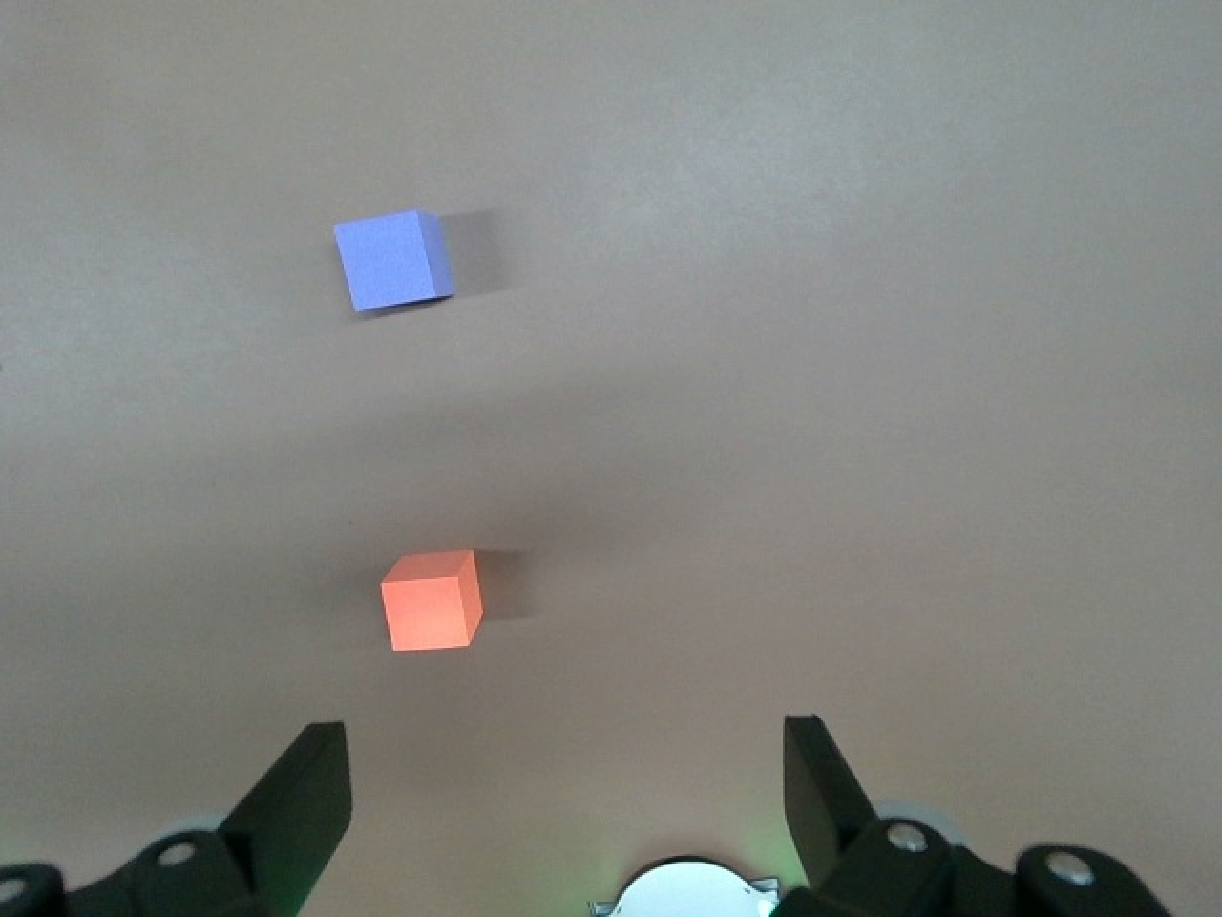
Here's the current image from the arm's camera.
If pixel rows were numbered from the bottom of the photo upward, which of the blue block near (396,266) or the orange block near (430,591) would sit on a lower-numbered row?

the orange block

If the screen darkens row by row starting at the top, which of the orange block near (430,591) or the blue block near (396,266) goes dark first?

the blue block

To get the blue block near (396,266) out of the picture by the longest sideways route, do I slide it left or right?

right

